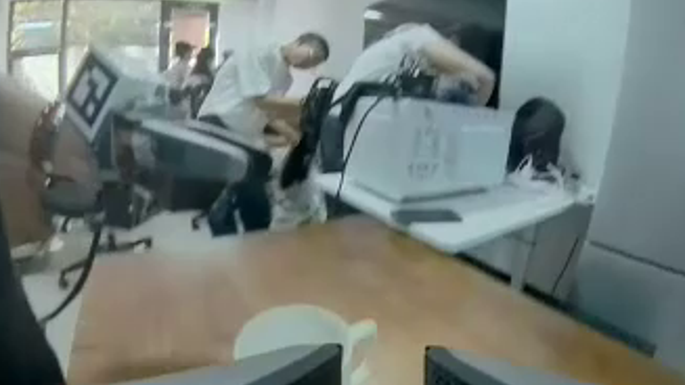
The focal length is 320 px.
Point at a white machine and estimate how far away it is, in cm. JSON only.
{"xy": [411, 149], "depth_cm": 77.5}
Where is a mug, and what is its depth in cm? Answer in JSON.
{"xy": [281, 327], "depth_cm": 25.4}
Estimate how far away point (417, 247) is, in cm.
63.5
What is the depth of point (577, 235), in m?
1.09
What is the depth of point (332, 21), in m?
3.29
